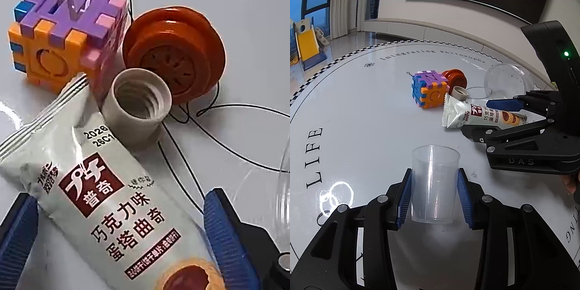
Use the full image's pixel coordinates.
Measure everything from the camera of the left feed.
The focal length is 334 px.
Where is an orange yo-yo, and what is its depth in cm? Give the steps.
Location: (174, 56)
Opposite edges: (135, 18), (217, 82)
Size in the image = √((217 - 135)² + (82 - 18)²) = 104 px
Actual size ≈ 4.4 cm
Depth = focal length · actual size / size in the image = 334 · 4.4 / 104 = 14.1 cm
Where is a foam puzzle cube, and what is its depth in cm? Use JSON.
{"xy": [66, 32], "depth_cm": 12.1}
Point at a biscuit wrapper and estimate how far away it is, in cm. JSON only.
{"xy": [136, 232], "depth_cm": 9.9}
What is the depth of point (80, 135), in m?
0.116
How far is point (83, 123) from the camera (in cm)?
11.9
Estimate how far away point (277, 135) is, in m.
0.157
